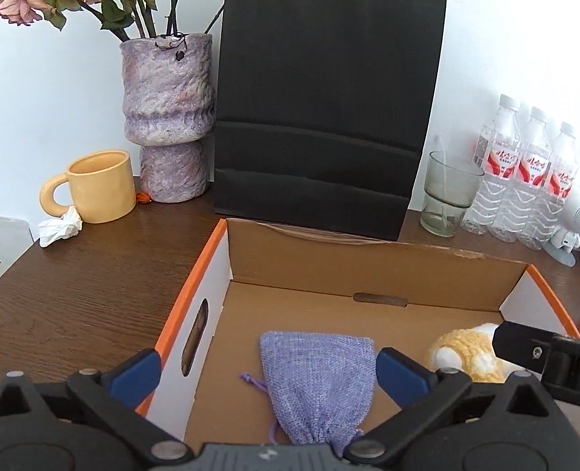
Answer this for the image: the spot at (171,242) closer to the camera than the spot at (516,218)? Yes.
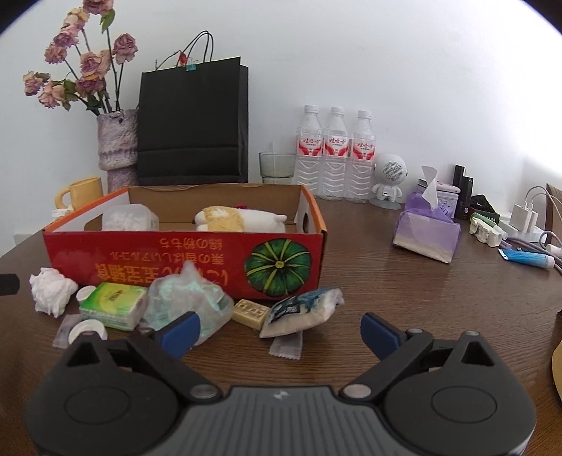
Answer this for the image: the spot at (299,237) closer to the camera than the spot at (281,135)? Yes.
